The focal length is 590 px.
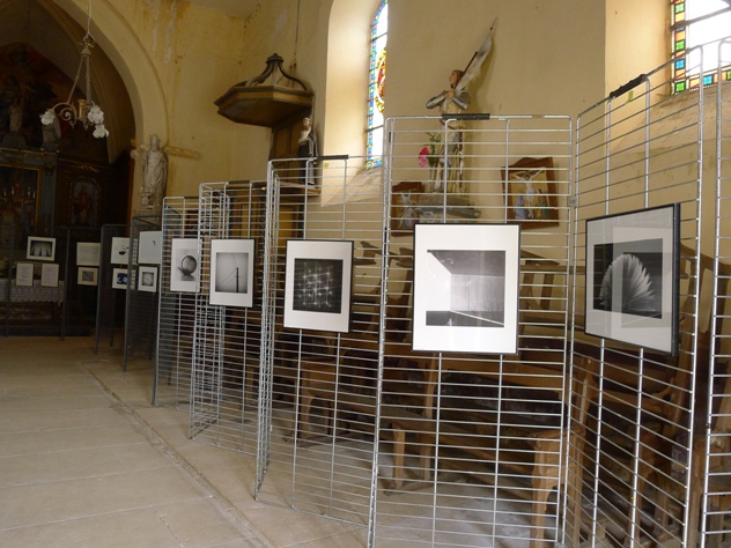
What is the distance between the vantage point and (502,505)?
3586mm

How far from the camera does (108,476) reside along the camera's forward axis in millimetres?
3916

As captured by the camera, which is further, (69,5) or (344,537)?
(69,5)

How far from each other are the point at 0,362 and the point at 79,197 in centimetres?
763

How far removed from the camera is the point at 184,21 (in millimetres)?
10946

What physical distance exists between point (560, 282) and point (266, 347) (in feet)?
8.26

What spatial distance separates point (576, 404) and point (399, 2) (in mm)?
5662

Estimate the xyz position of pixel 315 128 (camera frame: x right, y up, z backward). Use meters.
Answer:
(-0.75, 2.17, -8.82)

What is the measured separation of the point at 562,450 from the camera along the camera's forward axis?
9.43 feet

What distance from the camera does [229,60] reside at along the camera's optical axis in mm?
11446

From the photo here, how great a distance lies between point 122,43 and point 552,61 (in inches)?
326

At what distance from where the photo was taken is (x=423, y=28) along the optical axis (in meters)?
6.60

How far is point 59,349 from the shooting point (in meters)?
9.55

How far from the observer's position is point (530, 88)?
17.1 feet

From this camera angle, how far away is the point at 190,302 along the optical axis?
27.0 ft

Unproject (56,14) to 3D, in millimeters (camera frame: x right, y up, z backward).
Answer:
(-6445, 5409, -12305)

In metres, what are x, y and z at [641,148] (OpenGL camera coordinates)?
(2.05, 0.93, -4.40)

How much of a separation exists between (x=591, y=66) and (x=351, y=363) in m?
3.17

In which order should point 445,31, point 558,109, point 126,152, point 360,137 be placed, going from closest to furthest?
point 558,109
point 445,31
point 360,137
point 126,152

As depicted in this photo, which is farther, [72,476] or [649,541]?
[72,476]

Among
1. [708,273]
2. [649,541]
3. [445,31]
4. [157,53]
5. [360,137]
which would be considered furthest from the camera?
[157,53]

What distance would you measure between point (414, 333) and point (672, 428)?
1.37m

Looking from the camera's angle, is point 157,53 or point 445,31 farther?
point 157,53
